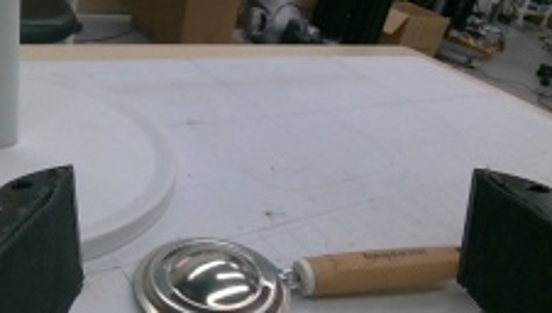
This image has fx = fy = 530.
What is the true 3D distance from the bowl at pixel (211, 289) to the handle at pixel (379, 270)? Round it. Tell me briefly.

roughly 9 centimetres

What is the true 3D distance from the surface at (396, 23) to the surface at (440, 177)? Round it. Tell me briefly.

roughly 240 centimetres

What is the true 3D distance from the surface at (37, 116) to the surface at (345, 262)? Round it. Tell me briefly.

roughly 22 centimetres

